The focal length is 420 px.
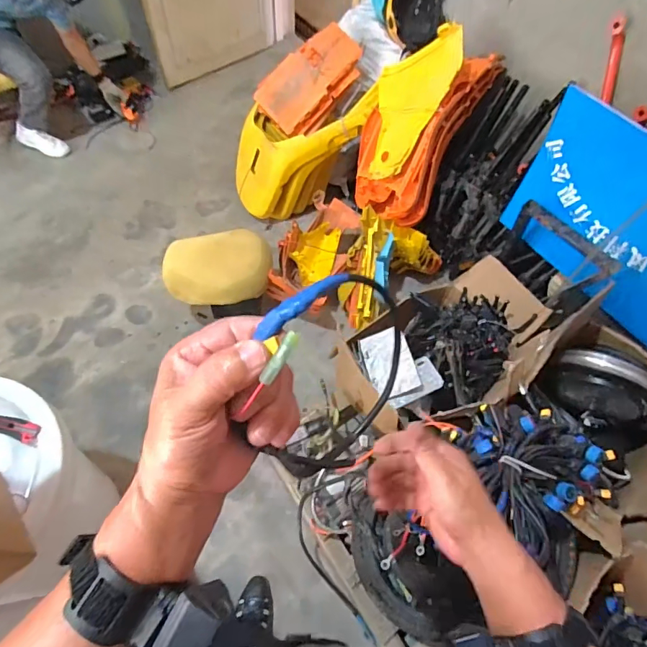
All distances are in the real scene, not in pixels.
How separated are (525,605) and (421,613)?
2.312 feet

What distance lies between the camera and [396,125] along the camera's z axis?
1472 millimetres

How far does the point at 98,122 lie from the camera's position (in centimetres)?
212.8

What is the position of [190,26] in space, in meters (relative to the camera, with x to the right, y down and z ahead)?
(-0.674, -1.507, 2.154)

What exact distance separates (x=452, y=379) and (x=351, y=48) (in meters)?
1.194

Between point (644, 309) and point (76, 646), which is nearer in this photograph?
point (76, 646)

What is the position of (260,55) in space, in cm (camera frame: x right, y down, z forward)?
(-36.7, -156.3, 247.5)

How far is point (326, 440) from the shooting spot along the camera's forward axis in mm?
1154

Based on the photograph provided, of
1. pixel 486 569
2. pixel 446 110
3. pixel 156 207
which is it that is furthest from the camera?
pixel 156 207

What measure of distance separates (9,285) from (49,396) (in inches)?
20.68

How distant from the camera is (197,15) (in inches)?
84.33

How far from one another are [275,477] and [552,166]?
4.080 feet

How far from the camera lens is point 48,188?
1888 millimetres

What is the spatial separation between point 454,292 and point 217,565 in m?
1.053

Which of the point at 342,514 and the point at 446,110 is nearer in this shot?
the point at 342,514

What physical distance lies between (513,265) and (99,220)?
1682mm

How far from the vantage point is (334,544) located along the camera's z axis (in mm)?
1167

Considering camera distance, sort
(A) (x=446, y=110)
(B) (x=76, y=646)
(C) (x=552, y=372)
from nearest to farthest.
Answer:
(B) (x=76, y=646), (C) (x=552, y=372), (A) (x=446, y=110)

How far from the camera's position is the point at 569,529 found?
84.1 cm

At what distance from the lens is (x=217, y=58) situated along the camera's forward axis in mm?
2332

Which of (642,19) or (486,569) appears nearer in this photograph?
(486,569)

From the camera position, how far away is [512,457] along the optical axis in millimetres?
751

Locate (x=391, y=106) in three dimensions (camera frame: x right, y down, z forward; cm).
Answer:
(24.0, -76.2, 149.5)
